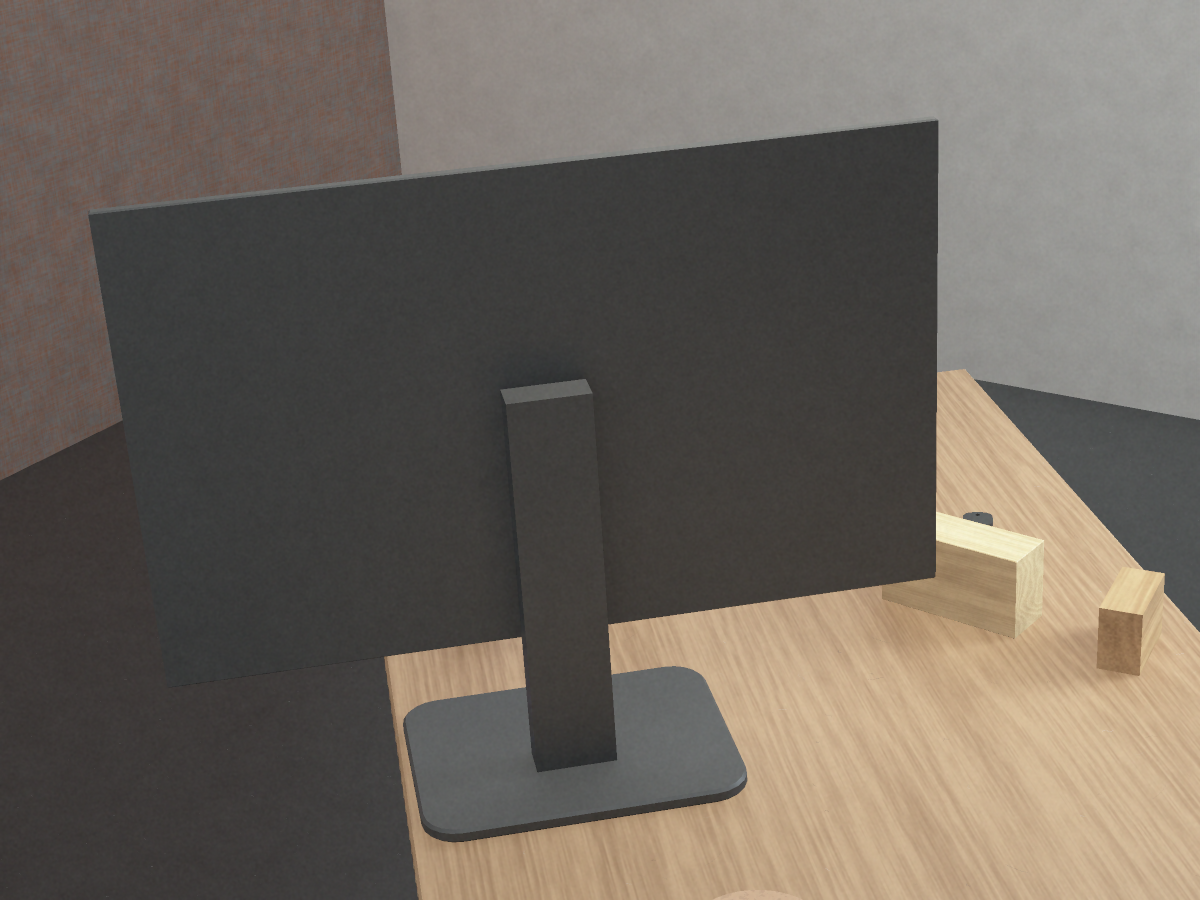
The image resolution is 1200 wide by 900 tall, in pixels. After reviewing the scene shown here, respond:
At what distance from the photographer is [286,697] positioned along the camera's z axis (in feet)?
10.786

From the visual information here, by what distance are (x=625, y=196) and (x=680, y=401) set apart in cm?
14.4

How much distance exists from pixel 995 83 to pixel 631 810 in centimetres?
291.4

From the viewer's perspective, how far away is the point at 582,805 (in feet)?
4.484

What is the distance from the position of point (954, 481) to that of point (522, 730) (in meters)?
0.528

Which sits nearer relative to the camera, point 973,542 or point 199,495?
point 199,495

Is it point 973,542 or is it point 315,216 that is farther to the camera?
point 973,542

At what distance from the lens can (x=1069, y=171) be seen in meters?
4.003

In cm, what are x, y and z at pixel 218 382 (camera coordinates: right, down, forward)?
(-23.5, -4.2, 128.3)

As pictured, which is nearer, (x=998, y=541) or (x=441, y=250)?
(x=441, y=250)

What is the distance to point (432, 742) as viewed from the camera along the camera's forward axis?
1448mm

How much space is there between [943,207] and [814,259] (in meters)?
2.939

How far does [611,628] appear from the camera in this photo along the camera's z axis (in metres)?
1.602

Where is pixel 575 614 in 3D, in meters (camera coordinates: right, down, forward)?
(-0.016, 0.108, 1.363)

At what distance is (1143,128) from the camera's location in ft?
12.749

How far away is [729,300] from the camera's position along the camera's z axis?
132.4cm

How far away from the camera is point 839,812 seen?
1.359 m
